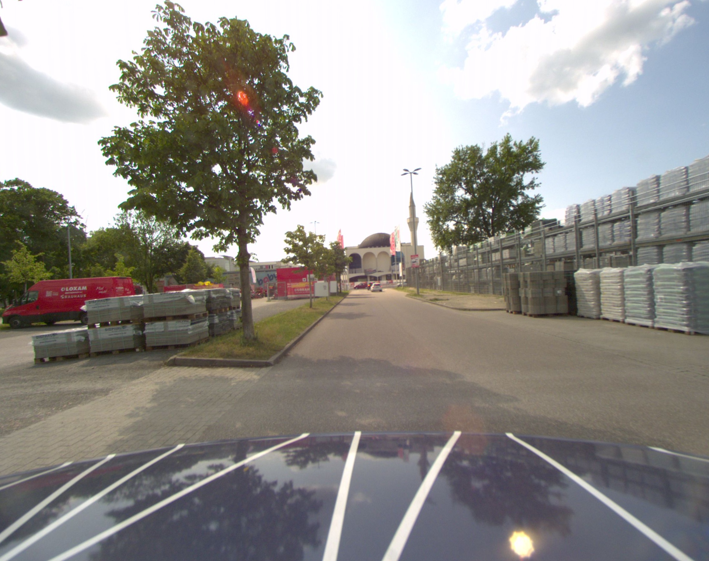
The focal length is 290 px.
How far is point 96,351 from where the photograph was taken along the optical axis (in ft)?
22.9

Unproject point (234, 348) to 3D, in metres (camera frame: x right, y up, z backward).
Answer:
(-2.81, -1.59, -6.93)

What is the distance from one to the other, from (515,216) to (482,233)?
24.6 ft

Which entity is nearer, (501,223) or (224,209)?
(224,209)

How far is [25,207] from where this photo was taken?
45881 millimetres

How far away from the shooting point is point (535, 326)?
9380mm

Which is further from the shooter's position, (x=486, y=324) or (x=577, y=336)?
(x=486, y=324)

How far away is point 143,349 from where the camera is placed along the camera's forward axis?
697 cm

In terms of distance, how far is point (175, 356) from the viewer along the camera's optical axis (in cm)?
707

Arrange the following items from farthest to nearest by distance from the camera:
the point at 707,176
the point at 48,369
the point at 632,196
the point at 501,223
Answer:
the point at 501,223
the point at 632,196
the point at 707,176
the point at 48,369

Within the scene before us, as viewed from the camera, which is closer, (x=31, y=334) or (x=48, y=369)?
(x=48, y=369)

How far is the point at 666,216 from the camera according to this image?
32.7 ft

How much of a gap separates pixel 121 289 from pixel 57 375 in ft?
42.4

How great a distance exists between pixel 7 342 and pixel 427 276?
139 feet

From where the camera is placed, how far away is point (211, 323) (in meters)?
8.25

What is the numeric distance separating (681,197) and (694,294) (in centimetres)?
520

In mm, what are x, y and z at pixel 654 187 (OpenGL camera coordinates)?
(10713, 3320, -10413)

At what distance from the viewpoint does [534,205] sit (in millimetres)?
43378

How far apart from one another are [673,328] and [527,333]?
304 cm

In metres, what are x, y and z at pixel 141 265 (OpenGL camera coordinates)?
(-40.22, 2.82, -56.52)

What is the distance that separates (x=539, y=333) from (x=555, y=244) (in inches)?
397

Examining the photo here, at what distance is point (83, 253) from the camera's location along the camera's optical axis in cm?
5238

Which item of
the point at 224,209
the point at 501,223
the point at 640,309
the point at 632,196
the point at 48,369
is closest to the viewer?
the point at 224,209
